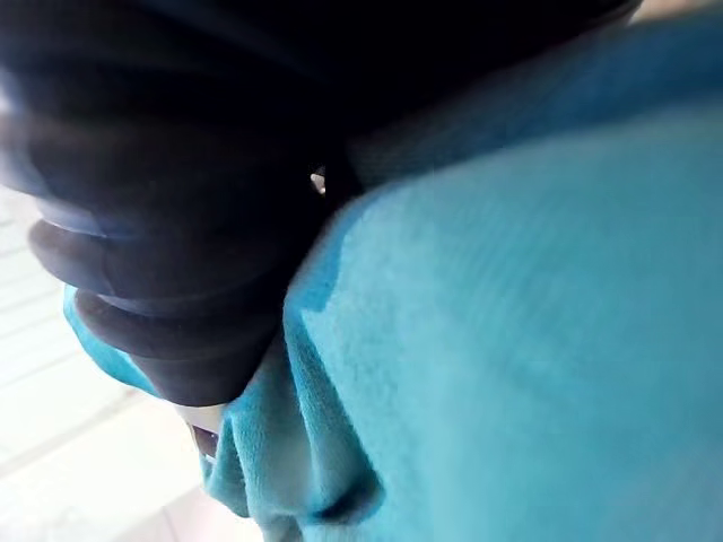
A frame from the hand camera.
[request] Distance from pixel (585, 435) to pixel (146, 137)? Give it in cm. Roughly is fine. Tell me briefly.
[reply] Roughly 7 cm in a straight line.
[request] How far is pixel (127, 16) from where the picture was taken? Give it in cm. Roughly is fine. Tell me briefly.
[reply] About 3 cm from the camera.
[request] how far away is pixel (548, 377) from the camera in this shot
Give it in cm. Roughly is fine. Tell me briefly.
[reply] Close to 4 cm.
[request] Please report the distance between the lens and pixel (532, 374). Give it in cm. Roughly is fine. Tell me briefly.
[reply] Roughly 4 cm.
